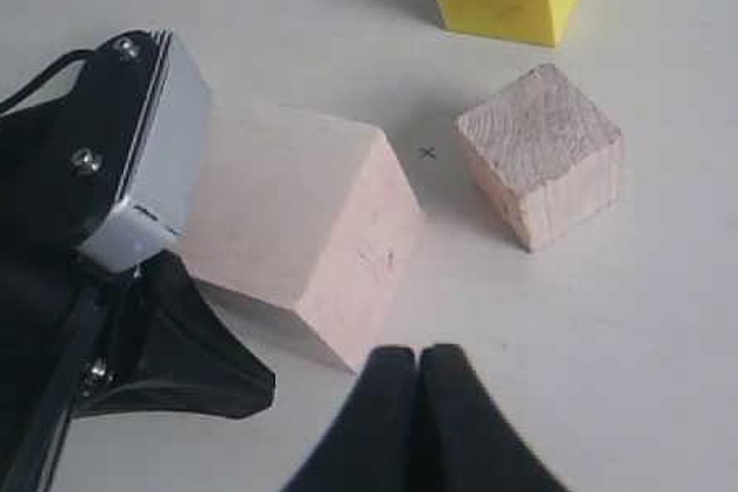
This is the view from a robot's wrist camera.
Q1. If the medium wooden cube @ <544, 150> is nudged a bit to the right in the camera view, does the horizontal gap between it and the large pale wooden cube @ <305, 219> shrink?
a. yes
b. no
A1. b.

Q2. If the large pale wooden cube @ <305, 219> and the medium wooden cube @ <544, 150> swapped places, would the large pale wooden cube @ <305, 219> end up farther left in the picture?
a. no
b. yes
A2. a.

